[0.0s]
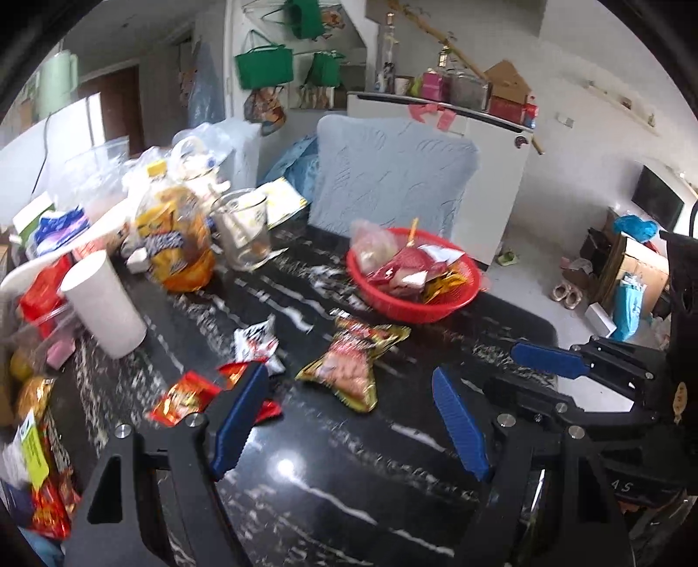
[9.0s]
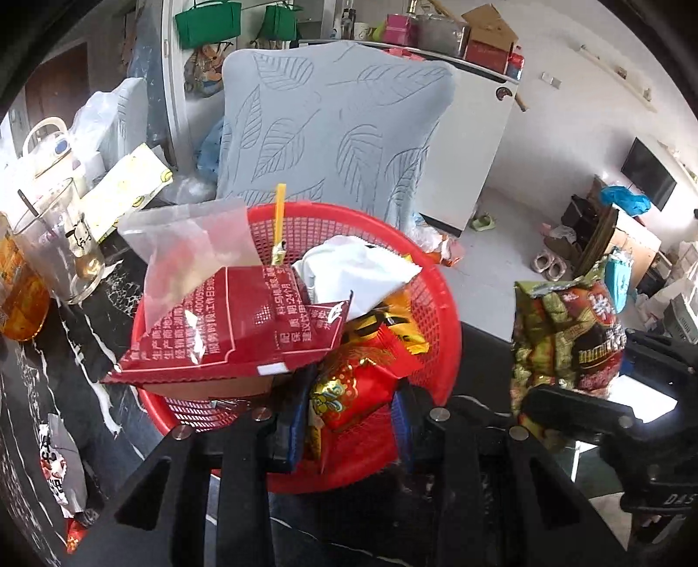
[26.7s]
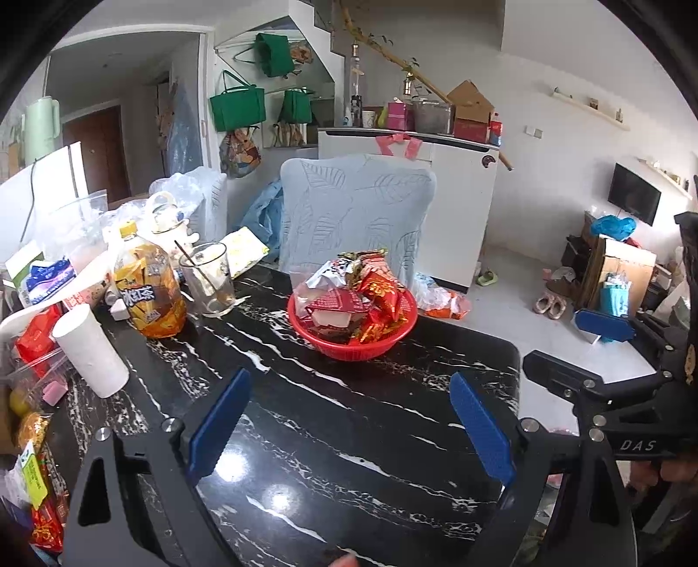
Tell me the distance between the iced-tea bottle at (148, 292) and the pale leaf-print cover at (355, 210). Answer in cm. 52.9 centimetres.
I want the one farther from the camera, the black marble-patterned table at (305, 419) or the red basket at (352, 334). The red basket.
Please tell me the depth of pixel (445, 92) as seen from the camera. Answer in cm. 182.2 centimetres.
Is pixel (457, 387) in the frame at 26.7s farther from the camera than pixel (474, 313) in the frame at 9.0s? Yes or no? No.
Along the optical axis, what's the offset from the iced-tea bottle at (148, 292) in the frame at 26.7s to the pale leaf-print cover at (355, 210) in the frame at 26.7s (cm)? 36.3 centimetres.
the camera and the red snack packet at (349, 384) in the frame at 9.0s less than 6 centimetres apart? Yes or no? No.
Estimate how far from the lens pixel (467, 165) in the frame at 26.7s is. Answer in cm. 128.2 centimetres.
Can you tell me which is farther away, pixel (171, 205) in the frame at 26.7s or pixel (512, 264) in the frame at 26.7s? Pixel (512, 264) in the frame at 26.7s.
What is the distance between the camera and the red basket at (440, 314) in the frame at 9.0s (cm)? 13.8 centimetres.
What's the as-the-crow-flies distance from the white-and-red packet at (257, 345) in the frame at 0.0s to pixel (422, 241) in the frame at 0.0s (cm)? 28.5 centimetres.
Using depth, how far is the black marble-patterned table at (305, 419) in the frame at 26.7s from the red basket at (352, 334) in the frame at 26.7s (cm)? 11.9 centimetres.
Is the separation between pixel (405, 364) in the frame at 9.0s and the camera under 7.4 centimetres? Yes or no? No.
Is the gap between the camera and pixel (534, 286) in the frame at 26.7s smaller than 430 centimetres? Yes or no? Yes.
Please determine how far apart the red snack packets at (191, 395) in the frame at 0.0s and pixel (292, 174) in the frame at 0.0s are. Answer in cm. 160.8 centimetres.
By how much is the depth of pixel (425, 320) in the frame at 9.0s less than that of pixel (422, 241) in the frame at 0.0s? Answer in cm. 25.9 centimetres.
